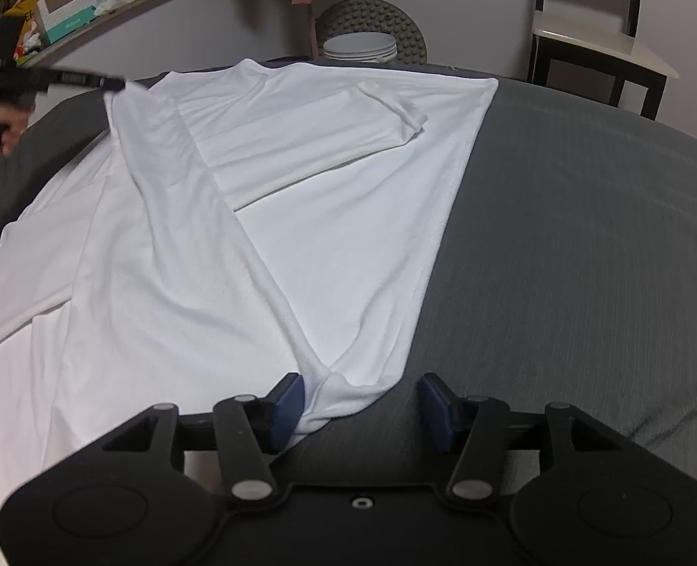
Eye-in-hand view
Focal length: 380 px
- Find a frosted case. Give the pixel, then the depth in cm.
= No frosted case visible
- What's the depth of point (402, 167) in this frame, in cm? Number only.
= 24.4
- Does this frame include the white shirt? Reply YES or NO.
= YES
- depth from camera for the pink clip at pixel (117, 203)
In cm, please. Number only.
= No pink clip in this image
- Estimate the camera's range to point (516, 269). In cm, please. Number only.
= 18.7
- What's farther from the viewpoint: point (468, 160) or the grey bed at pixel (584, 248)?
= point (468, 160)
